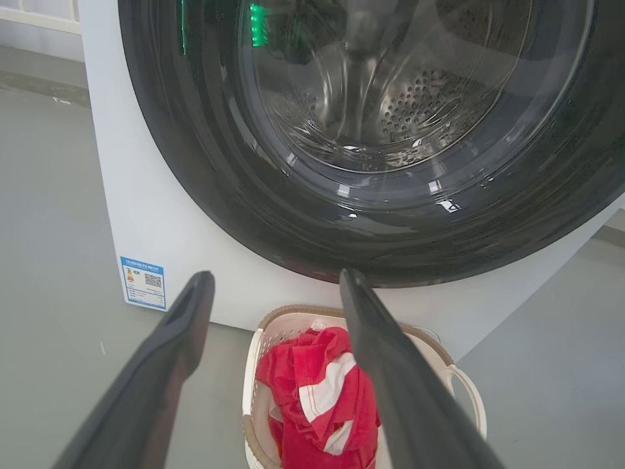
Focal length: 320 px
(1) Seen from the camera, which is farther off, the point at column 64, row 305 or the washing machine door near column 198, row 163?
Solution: point at column 64, row 305
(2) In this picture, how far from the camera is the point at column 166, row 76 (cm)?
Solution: 26.3
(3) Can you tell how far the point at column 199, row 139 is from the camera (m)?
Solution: 0.299
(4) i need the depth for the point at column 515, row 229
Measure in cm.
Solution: 34.6
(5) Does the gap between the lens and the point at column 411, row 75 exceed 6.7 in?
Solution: Yes.
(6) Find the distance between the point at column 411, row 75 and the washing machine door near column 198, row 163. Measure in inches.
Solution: 9.0
